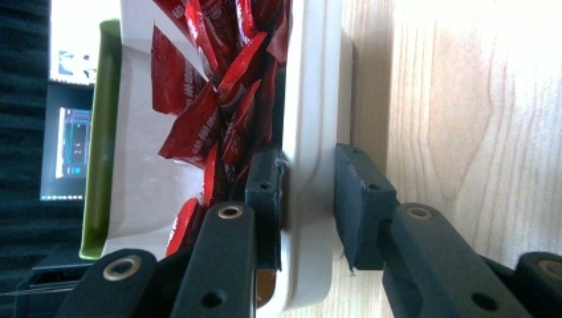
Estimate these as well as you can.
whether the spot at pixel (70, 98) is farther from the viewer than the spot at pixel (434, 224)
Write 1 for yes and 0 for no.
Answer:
1
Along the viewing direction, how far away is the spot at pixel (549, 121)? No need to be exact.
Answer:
8 cm.
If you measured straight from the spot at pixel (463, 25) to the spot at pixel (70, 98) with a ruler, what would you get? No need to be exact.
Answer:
187 cm.
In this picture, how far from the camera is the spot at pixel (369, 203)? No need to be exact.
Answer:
7 cm.
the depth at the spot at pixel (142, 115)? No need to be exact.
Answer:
20 cm.
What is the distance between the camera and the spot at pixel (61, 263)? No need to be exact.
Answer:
138 cm.
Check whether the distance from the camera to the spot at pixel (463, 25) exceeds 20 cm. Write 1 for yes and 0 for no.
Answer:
0
